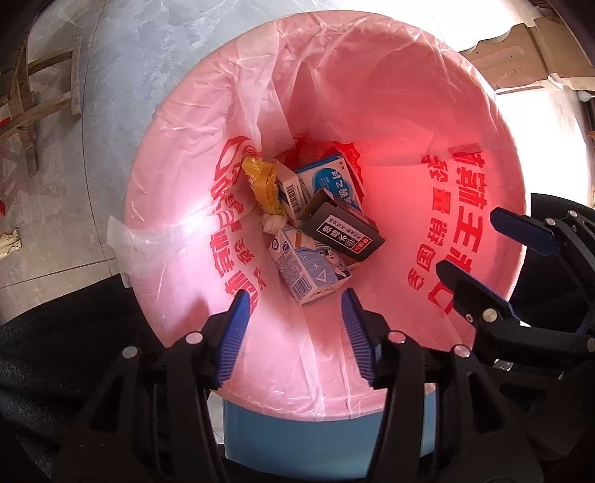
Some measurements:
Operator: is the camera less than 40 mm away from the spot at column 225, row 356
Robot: No
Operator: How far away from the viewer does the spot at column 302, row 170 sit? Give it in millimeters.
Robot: 257 mm
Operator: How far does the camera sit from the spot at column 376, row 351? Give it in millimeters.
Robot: 73 mm
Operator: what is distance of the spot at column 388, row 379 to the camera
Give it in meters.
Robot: 0.064 m
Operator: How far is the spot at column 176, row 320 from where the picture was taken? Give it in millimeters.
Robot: 106 mm
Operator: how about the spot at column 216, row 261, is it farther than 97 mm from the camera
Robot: Yes
